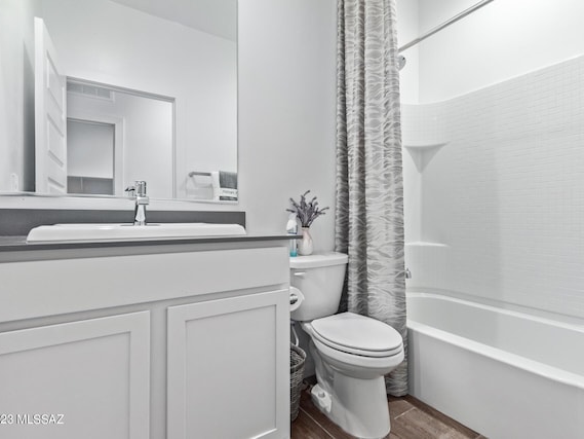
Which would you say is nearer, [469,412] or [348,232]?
[469,412]

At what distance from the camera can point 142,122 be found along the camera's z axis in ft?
4.92

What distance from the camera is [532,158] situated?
1.78 metres

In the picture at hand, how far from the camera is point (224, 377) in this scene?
1.08 metres

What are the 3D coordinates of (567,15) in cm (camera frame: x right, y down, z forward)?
(145, -107, 165)

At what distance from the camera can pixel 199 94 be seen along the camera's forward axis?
1.62 m

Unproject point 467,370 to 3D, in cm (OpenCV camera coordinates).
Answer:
(76, 65, 137)

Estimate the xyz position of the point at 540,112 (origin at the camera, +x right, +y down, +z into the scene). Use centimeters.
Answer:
(138, -59, 174)

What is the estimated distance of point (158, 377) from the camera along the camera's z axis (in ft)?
3.22

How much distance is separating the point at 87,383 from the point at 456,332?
6.62ft

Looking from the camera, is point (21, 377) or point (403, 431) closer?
point (21, 377)

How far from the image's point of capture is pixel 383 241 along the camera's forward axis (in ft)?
5.50

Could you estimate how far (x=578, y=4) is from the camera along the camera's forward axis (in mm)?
1609

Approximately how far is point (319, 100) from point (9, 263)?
1637 mm

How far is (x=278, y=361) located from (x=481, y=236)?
5.09ft

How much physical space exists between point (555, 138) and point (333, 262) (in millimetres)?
1367

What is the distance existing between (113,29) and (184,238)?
3.47 feet

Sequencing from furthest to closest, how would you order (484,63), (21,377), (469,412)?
(484,63) > (469,412) > (21,377)

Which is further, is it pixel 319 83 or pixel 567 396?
pixel 319 83

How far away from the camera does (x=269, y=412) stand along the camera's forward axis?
1.18 m

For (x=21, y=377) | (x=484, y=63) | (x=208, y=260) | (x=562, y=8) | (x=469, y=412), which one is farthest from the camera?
(x=484, y=63)

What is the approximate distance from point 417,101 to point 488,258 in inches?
49.4

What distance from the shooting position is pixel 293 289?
152 cm
